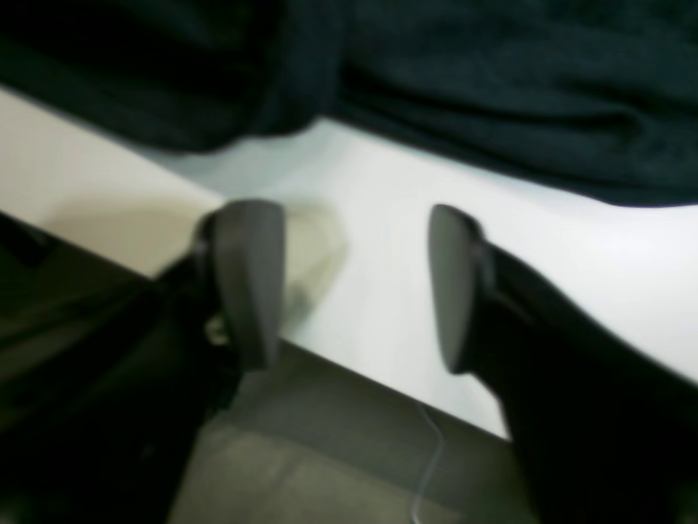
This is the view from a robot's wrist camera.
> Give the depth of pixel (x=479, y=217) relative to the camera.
The depth is 13.8 centimetres.
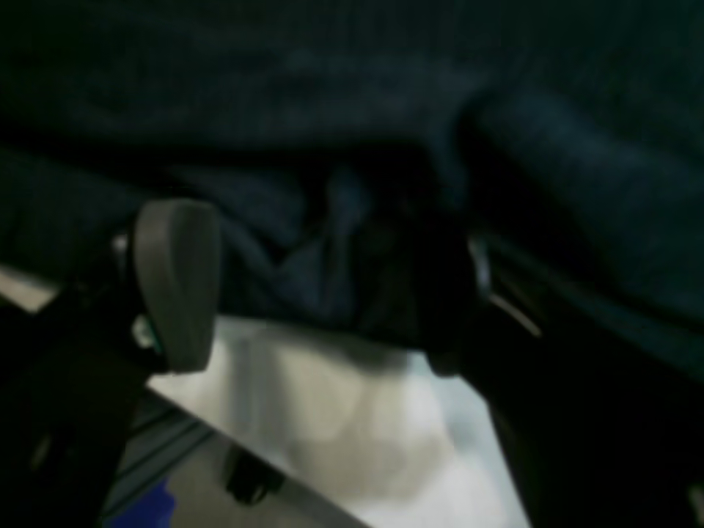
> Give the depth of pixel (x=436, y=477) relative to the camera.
The depth is 12.4 centimetres.
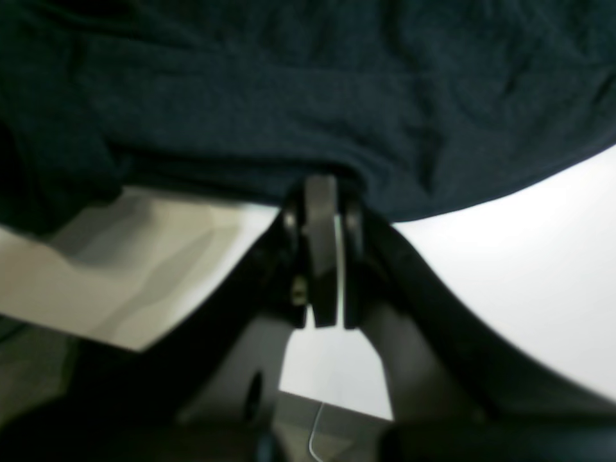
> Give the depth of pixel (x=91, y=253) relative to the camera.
The depth is 14.4 centimetres.
